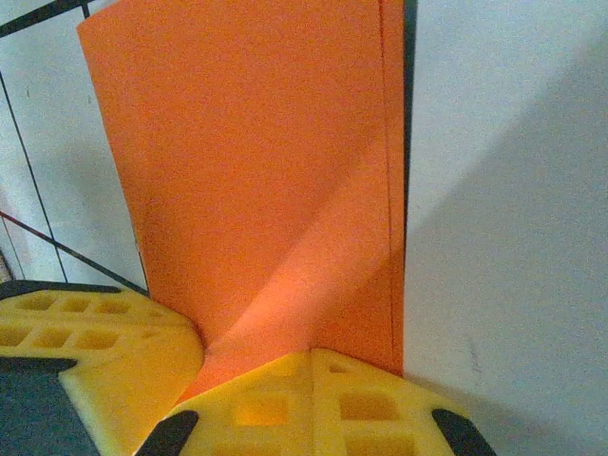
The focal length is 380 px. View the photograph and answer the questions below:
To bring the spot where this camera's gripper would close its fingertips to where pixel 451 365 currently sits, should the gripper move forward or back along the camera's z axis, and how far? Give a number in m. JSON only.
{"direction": "back", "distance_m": 0.024}

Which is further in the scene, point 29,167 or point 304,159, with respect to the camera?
point 29,167

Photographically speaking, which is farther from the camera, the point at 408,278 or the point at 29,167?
the point at 29,167

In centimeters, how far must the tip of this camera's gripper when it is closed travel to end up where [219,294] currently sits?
3.6

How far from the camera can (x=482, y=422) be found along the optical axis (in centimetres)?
6.9

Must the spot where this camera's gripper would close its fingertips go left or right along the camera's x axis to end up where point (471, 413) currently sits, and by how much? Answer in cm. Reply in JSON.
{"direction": "right", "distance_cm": 2.9}

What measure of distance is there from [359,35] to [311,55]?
0.010 m

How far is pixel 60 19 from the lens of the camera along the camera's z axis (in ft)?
0.393

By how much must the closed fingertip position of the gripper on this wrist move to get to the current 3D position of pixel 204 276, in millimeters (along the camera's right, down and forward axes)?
(-32, -21, 20)

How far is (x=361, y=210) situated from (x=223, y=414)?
44 mm

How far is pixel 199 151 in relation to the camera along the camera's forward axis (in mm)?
95

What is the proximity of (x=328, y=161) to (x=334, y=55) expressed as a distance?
0.060 feet

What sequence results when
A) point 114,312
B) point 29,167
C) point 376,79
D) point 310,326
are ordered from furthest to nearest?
1. point 29,167
2. point 114,312
3. point 310,326
4. point 376,79

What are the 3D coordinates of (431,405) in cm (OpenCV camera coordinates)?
(2.2, 3.0, 6.4)

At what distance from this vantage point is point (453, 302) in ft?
0.212

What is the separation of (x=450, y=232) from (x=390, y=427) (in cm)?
3.2

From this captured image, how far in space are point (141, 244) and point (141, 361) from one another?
0.044 metres

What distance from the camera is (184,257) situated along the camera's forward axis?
0.383 feet

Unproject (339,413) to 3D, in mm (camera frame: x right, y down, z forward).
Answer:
(6, 30, 62)

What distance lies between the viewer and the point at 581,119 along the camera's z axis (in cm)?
4.6

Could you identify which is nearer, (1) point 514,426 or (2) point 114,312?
(1) point 514,426

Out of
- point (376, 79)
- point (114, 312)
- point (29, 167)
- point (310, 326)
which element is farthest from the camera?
point (29, 167)

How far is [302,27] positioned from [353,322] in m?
0.058

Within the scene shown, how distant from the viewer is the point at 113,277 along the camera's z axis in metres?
0.163

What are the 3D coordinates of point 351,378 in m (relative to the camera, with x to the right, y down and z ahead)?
(0.010, 0.029, 0.074)

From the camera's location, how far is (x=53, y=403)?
9.4 centimetres

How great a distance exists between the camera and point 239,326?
4.30 inches
